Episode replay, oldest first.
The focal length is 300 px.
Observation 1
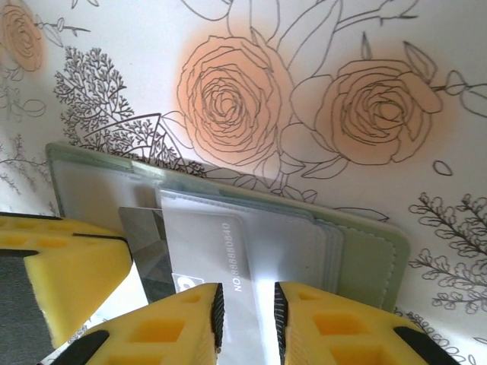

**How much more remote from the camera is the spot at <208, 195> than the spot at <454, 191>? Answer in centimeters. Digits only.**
3.2

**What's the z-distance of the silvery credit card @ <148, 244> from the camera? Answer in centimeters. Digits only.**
12.2

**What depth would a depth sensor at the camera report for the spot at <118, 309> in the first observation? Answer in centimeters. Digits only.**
17.7

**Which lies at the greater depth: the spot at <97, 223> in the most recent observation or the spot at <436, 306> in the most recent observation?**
spot at <97, 223> in the most recent observation

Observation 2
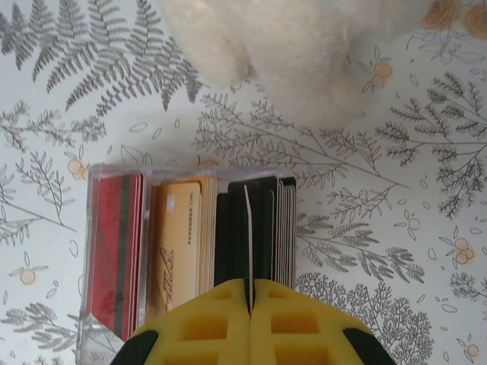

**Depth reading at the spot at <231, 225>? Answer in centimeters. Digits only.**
14.4

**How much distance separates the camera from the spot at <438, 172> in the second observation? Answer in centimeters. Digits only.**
21.1

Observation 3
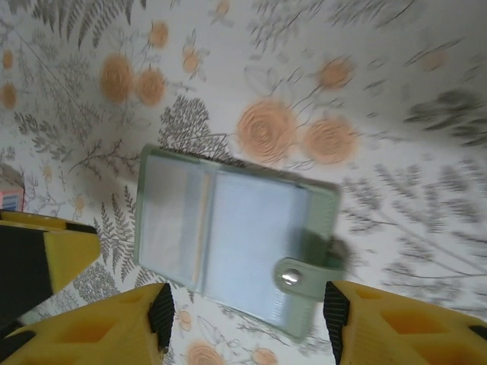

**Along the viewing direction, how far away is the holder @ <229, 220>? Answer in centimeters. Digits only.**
21.1

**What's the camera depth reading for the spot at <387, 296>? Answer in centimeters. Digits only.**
7.7

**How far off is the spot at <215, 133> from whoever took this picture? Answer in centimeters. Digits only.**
21.2

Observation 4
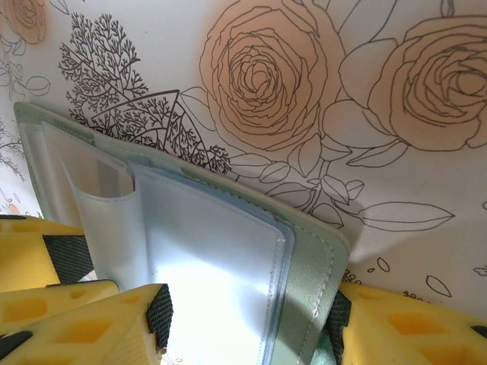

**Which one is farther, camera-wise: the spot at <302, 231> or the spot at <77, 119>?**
spot at <77, 119>

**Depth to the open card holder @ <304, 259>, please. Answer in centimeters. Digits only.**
8.5

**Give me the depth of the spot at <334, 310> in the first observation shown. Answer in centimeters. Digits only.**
7.1

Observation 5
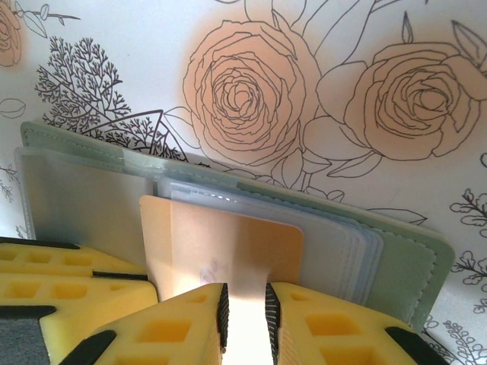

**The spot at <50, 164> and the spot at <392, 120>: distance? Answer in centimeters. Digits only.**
12.6

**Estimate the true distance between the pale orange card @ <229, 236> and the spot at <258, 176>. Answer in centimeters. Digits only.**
2.0

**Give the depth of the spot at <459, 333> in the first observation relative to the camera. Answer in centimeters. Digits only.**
8.2

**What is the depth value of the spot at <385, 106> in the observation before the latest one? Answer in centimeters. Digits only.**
6.5

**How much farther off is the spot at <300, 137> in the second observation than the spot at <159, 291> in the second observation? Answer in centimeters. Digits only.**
5.0

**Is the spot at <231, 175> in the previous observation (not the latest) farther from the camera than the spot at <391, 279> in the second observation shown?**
No

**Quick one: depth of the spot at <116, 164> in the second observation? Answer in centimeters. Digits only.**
20.0

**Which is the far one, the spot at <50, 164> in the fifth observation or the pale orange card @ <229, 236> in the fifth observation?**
spot at <50, 164> in the fifth observation

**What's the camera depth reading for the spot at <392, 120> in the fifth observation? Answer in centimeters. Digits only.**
6.8

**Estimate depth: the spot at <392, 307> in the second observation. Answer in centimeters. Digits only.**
20.2

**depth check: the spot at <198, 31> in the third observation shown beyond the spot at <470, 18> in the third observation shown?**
Yes

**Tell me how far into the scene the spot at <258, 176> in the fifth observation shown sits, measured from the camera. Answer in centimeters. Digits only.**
8.8

